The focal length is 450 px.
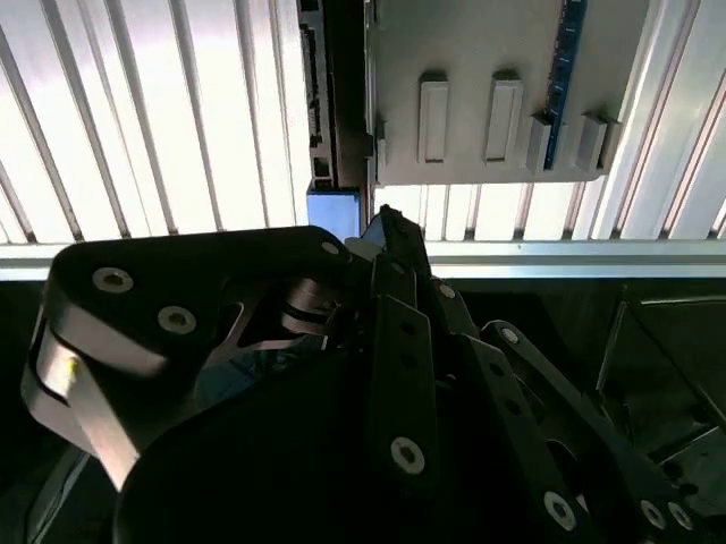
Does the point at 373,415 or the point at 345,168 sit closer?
the point at 373,415

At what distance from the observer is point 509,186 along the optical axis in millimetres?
336

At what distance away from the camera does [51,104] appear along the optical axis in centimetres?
30.7

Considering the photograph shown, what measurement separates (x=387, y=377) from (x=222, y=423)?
0.03 meters

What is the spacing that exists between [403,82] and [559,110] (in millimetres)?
100

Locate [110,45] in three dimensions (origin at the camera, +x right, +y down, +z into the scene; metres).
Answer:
(-0.162, -0.144, 0.286)

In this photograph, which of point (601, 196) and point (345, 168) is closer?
point (345, 168)

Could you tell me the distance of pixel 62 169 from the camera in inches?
13.08

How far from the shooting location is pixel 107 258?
0.08 meters

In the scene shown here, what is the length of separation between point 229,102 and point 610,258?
0.32 metres

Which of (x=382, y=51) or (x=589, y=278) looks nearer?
(x=382, y=51)

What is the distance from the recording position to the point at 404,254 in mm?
143

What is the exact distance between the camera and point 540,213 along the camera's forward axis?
349 millimetres

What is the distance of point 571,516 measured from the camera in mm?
68

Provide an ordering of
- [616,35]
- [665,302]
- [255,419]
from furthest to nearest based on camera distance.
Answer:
[665,302] → [616,35] → [255,419]

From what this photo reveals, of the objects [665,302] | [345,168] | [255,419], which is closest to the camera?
[255,419]

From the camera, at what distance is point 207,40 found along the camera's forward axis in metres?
0.28

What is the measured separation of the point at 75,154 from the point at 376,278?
12.29 inches

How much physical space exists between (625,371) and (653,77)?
1286 millimetres

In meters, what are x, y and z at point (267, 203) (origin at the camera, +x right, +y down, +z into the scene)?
(-0.073, -0.050, 0.348)

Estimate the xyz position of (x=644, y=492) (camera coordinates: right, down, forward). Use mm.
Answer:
(55, 43, 86)

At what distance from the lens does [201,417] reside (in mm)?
66

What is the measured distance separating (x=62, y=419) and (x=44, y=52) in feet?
0.99
